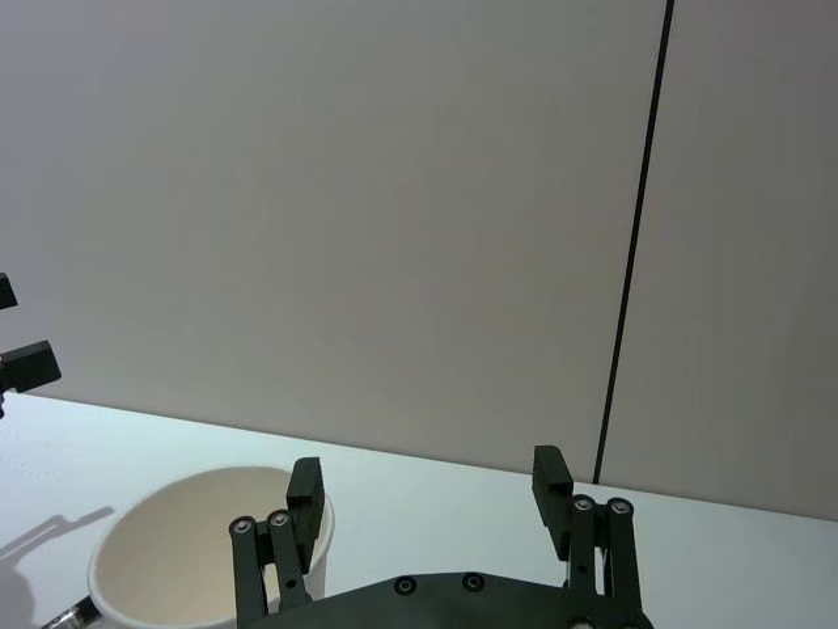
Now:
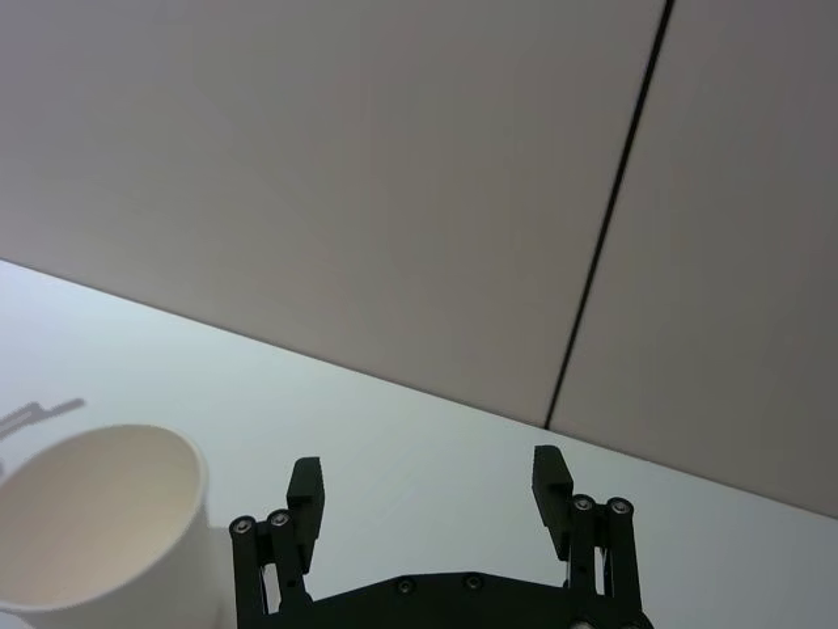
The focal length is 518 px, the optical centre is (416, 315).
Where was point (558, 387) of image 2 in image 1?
[603, 435]
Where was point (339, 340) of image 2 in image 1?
[377, 422]
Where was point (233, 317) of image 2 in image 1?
[262, 415]
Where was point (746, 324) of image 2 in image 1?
[768, 339]
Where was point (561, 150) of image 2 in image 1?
[585, 205]
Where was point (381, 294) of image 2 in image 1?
[423, 364]
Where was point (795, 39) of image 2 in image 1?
[756, 101]
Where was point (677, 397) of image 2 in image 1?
[719, 425]
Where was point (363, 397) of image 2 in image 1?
[408, 477]
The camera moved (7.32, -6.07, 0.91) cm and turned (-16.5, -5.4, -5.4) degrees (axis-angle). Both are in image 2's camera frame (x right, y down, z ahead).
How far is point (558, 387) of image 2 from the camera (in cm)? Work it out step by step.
Same point in image 1: (603, 435)
Lens distortion: small
Without the rotation = (603, 435) rotated by (16.5, 5.4, 5.4) degrees = (649, 305)
Shift in x = 649 - 558 = 91 px
Pixels from centre = 649 - 416 = 233 px
Depth = (focal length · move right - pixels from centre · move ahead) / shift = (518 · 7.32 - 233 · 0.91) / 91 = (3791.76 - 212.03) / 91 = 3579.73 / 91 = 39.3 cm
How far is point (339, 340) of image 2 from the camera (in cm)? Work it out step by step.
Same point in image 1: (377, 422)
Lens distortion: small
Without the rotation = (377, 422) rotated by (16.5, 5.4, 5.4) degrees = (424, 269)
Shift in x = 424 - 339 = 85 px
Pixels from centre = 424 - 416 = 8 px
Depth = (focal length · move right - pixels from centre · move ahead) / shift = (518 · 7.32 - 8 · 0.91) / 85 = (3791.76 - 7.28) / 85 = 3784.48 / 85 = 44.5 cm
